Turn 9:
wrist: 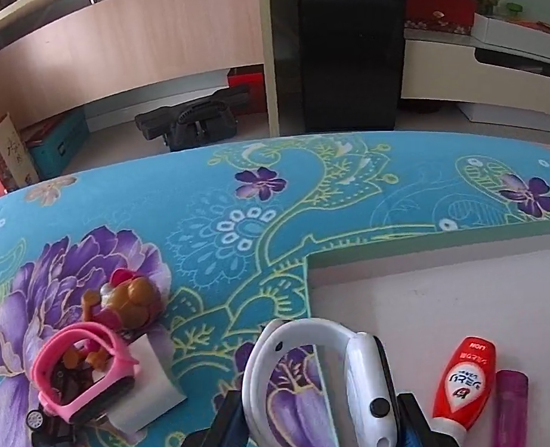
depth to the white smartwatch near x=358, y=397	96 mm
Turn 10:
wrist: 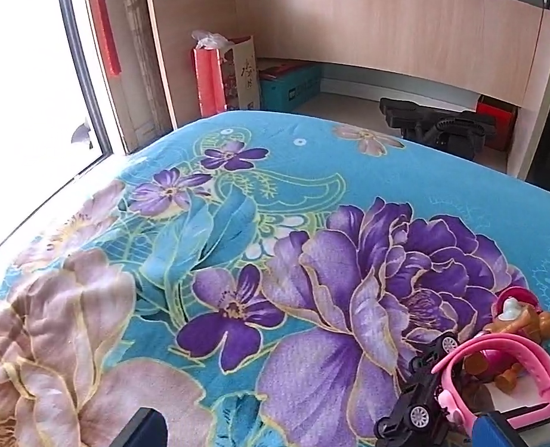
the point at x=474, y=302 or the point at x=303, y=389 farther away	The point at x=474, y=302
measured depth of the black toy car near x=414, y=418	134 mm
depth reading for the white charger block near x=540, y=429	122 mm
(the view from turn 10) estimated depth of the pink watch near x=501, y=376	141 mm
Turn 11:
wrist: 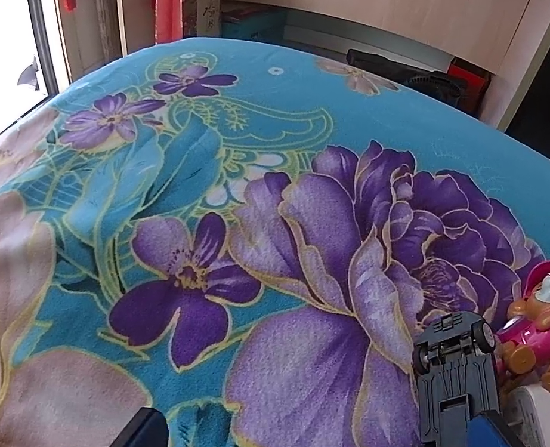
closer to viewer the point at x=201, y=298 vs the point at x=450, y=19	The point at x=201, y=298
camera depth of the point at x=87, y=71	1191 mm
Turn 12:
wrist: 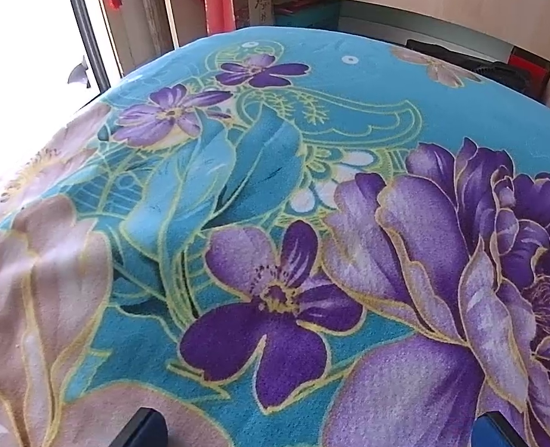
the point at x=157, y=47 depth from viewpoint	1237 mm
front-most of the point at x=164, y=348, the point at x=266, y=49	The point at x=164, y=348
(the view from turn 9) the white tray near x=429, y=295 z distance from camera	217 mm
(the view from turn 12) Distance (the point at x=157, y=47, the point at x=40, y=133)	573 mm
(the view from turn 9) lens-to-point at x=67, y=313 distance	244 mm
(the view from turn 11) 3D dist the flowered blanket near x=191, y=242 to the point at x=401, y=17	1281 mm
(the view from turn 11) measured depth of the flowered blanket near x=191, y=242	168 mm
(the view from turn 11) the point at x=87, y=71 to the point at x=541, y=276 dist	1483 mm
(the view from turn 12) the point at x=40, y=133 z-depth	1258 mm
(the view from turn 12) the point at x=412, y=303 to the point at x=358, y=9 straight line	1578 mm
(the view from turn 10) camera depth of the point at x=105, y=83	1222 mm
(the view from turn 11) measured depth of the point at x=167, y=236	167 mm
